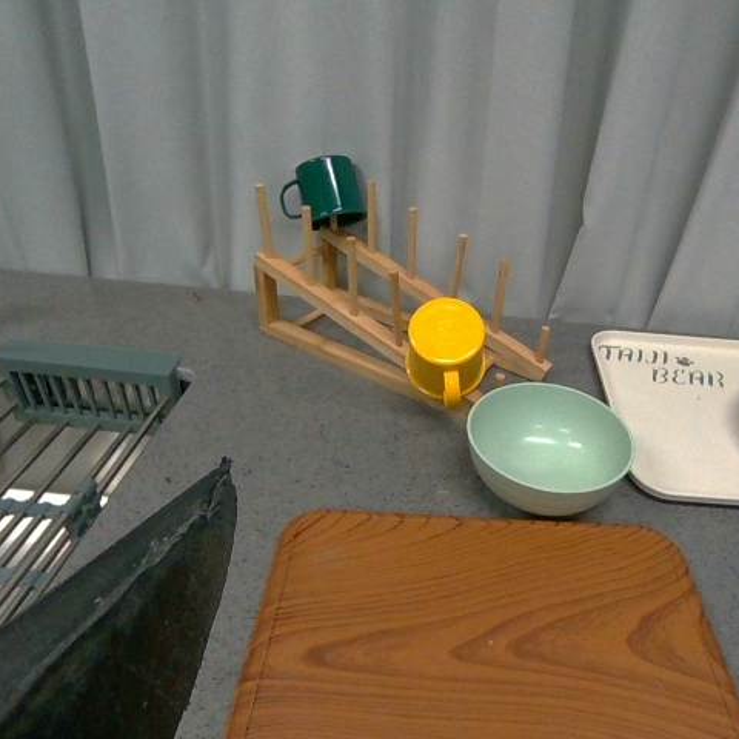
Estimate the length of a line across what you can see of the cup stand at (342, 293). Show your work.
Real span ~ 21.4 cm
Opposite edges: (255, 292), (445, 295)
Apparent span = sqrt((445 - 255)**2 + (295 - 292)**2) = 190 px
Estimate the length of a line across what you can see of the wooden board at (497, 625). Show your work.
Real span ~ 30.1 cm
Opposite edges: (256, 625), (708, 625)
Apparent span = 708 - 256 = 452 px
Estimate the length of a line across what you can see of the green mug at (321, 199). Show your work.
Real span ~ 6.8 cm
Opposite edges: (311, 160), (327, 221)
Apparent span = sqrt((327 - 311)**2 + (221 - 160)**2) = 63 px
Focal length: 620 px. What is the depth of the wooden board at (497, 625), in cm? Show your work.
Depth = focal length * real span / apparent span = 620 * 30.1 / 452 = 41.3 cm
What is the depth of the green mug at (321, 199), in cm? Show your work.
Depth = focal length * real span / apparent span = 620 * 6.8 / 63 = 66.9 cm
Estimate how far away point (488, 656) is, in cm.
38.3
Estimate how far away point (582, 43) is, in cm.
61.9
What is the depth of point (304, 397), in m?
0.618
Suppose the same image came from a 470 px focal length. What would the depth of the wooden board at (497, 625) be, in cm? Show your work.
Depth = focal length * real span / apparent span = 470 * 30.1 / 452 = 31.3 cm
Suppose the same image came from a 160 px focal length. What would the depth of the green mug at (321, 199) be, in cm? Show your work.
Depth = focal length * real span / apparent span = 160 * 6.8 / 63 = 17.3 cm
